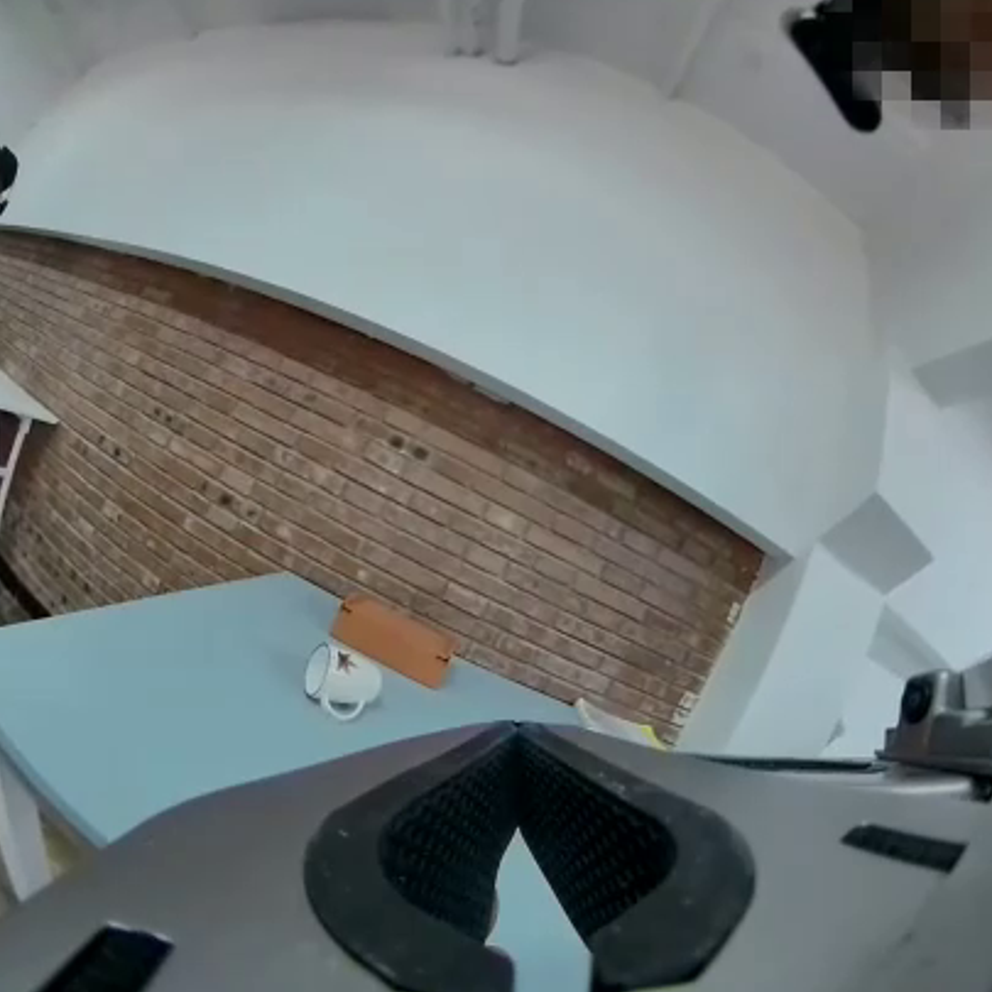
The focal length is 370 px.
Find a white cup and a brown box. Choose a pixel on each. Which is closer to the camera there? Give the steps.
White cup: at (339, 674), depth ≈ 45.8 cm
Brown box: at (393, 640), depth ≈ 68.4 cm
Depths: 45.8 < 68.4
Closer to the camera: white cup
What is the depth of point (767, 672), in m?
0.830
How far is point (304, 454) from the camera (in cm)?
90.6
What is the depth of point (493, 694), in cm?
80.9
